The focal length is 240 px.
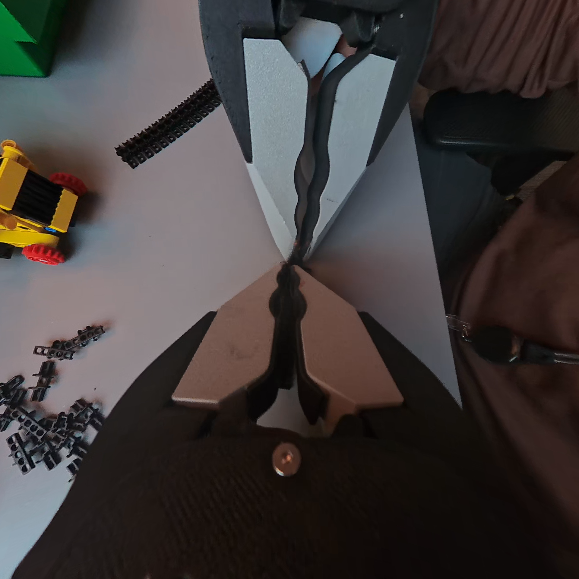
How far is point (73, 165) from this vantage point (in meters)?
0.171

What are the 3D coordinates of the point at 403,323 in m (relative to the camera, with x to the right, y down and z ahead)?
(0.073, 0.022, 0.156)

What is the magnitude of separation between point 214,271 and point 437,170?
29.2cm

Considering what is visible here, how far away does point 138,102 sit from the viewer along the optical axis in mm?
186

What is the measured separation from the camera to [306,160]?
17.9 cm

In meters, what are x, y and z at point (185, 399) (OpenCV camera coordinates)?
(-0.028, 0.029, 0.065)

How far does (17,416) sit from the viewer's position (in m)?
0.129

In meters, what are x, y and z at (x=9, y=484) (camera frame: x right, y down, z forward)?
(-0.145, 0.101, 0.125)

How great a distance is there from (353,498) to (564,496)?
23.0 centimetres

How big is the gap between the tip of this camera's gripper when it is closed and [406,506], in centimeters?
12.3

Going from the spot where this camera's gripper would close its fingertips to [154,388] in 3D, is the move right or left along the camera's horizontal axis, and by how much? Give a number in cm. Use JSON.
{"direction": "left", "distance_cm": 3.7}

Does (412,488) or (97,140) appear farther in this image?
(97,140)

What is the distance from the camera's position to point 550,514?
178 millimetres

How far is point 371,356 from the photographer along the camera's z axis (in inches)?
3.03

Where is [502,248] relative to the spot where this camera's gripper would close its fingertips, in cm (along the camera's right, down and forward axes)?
(21.3, -2.6, 9.0)

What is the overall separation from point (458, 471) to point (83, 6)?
1.250 feet

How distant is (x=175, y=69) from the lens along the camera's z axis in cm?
19.5

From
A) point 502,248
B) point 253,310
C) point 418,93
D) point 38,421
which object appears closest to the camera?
point 253,310

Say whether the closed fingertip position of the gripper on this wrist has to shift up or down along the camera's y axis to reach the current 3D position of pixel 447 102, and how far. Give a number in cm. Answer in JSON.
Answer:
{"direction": "up", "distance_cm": 19.0}

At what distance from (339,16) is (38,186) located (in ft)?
0.543

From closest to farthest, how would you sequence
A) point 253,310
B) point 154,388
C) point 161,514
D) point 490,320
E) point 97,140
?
1. point 161,514
2. point 154,388
3. point 253,310
4. point 97,140
5. point 490,320

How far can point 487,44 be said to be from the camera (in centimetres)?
22.1

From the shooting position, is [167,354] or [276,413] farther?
[276,413]

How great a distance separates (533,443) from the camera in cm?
18.0

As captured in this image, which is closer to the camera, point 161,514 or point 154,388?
point 161,514

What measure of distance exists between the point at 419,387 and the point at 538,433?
0.654ft

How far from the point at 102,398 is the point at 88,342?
34 millimetres
